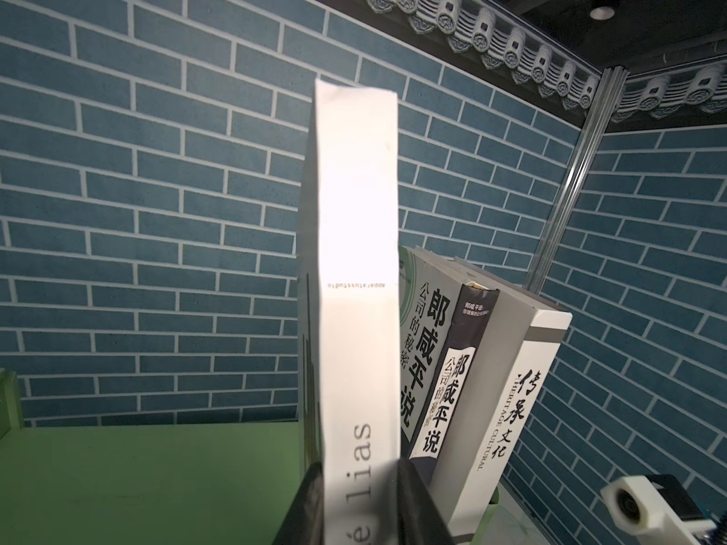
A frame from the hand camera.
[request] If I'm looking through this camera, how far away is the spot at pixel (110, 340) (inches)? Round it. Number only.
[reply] 20
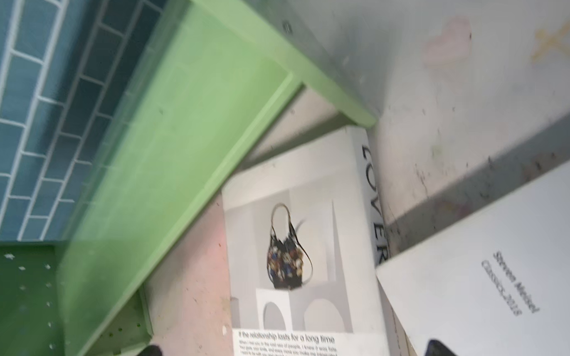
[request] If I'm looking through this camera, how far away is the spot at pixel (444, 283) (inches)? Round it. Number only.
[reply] 7
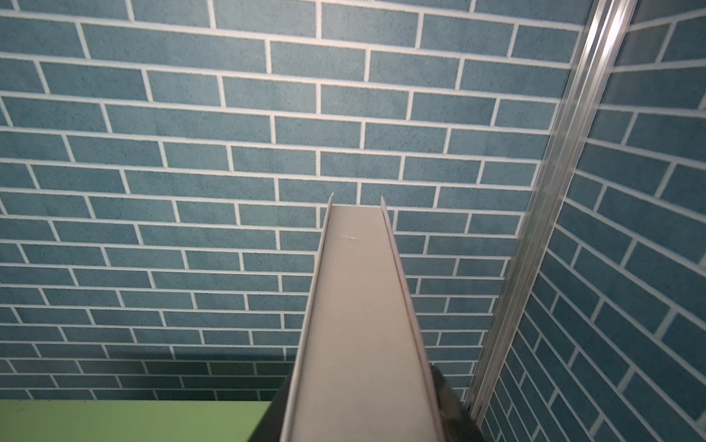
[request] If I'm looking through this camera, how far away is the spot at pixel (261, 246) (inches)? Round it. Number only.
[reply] 18
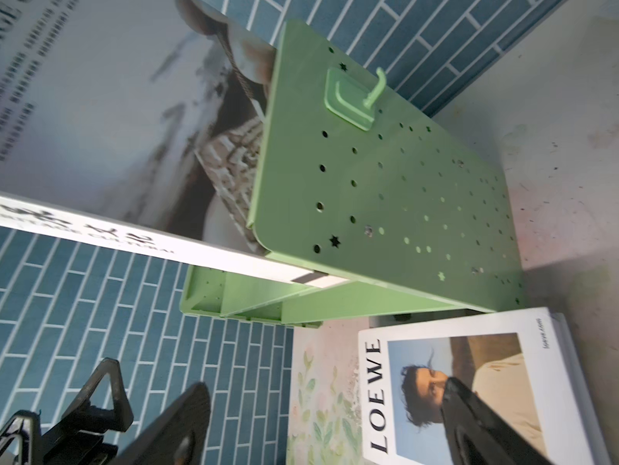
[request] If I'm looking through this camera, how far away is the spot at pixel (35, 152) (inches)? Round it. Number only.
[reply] 5
